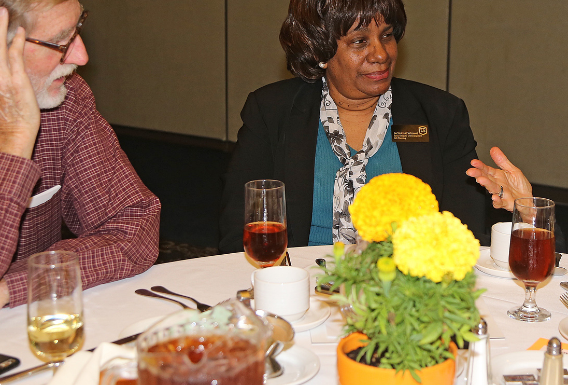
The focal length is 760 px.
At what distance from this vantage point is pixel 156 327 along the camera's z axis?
87 cm

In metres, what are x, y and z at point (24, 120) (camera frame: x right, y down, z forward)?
(-0.58, -0.16, 1.75)

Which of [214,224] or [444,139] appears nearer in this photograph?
[444,139]

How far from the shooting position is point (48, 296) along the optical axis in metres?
1.29

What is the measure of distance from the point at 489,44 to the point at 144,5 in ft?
10.2

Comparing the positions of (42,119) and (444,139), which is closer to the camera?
(42,119)

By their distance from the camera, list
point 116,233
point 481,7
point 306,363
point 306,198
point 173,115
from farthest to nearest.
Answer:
point 173,115, point 481,7, point 306,198, point 116,233, point 306,363

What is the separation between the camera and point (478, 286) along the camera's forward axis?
168cm

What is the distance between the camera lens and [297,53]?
8.92 feet

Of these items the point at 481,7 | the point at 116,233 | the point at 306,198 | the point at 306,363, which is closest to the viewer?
the point at 306,363

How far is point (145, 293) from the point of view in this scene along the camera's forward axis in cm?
169

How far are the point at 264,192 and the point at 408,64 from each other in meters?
3.79

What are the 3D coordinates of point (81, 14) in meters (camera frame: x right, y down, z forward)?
(-0.51, -0.45, 1.96)

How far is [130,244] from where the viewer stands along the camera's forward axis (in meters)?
1.84

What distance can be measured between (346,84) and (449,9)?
2.69 metres

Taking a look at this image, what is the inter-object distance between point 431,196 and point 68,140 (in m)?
1.30

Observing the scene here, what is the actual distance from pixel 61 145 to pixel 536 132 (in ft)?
11.9

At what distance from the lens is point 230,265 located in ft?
6.21

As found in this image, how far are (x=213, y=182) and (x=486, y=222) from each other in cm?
226

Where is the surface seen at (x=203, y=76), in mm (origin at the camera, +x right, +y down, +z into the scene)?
(-667, -969, 6345)

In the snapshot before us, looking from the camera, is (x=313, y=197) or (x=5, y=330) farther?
(x=313, y=197)

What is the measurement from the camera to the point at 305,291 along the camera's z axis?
1493 mm

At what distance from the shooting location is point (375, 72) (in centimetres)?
259
